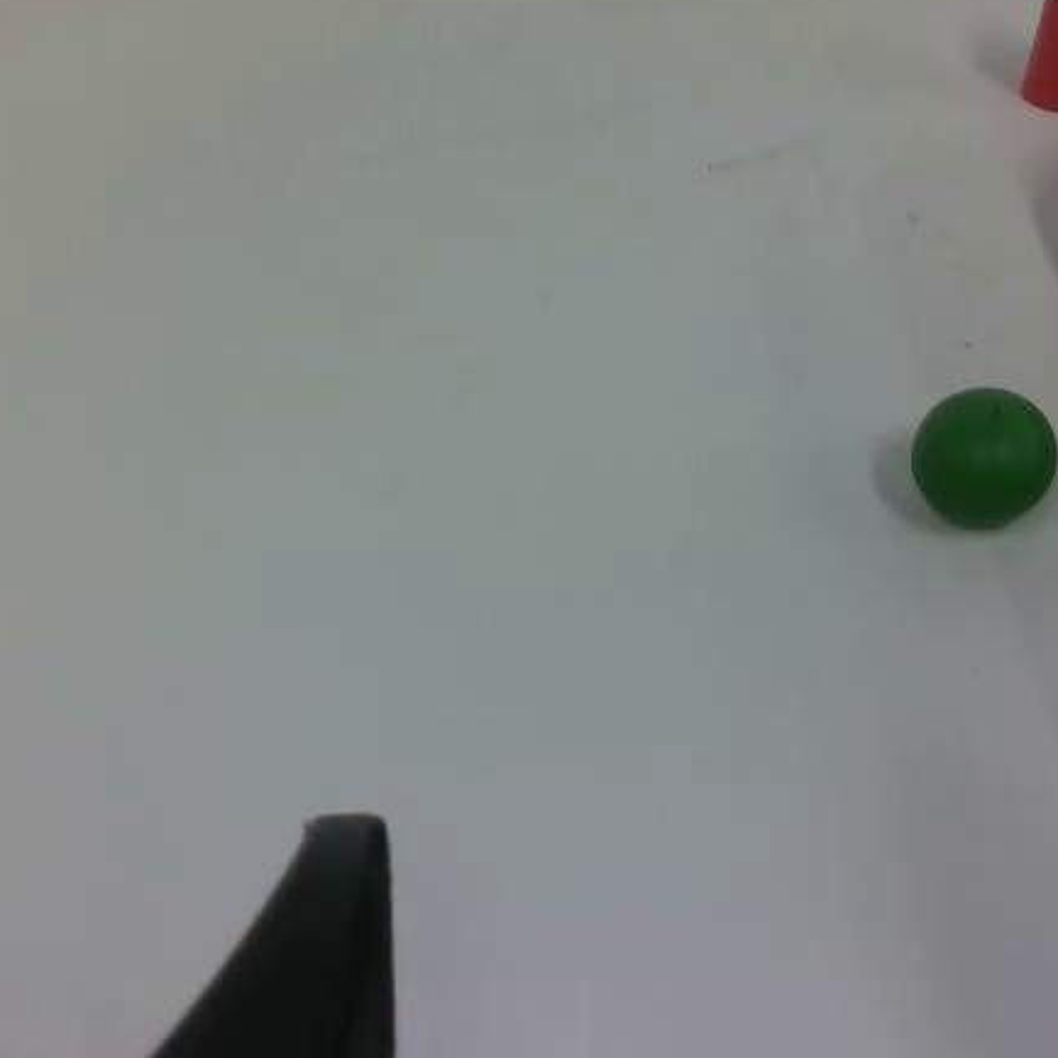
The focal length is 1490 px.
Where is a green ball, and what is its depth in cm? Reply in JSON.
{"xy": [981, 460], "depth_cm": 46.4}
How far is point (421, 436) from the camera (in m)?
0.52
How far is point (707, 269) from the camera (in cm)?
57.4
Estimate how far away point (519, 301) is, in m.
0.57
